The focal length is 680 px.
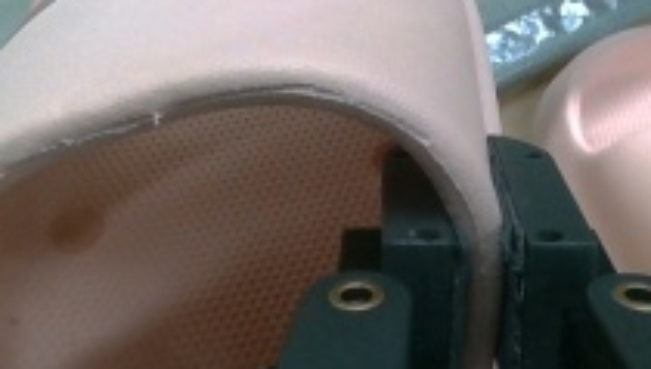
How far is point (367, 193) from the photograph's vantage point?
5.67 inches

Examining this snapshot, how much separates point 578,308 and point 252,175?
0.085 m

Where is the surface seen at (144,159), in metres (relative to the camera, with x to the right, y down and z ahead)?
(-0.036, -0.005, 0.143)

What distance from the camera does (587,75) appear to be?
19.4cm

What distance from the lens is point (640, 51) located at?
0.646 feet

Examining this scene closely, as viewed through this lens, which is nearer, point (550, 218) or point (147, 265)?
point (550, 218)

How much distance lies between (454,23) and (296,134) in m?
0.041

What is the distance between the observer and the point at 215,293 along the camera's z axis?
14.3cm

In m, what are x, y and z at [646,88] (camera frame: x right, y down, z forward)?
(0.100, -0.030, 0.198)

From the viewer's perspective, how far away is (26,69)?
0.326ft

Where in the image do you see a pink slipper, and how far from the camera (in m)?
(196,144), 0.146 m

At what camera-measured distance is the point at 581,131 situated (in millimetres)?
187

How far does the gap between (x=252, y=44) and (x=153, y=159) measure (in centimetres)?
6.0

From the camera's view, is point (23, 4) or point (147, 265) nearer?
point (147, 265)

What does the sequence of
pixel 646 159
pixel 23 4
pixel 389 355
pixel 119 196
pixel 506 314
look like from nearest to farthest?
pixel 389 355 → pixel 506 314 → pixel 119 196 → pixel 646 159 → pixel 23 4

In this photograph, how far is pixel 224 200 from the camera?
5.73 inches

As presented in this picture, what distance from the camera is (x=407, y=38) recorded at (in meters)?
0.101

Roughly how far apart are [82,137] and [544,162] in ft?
0.219
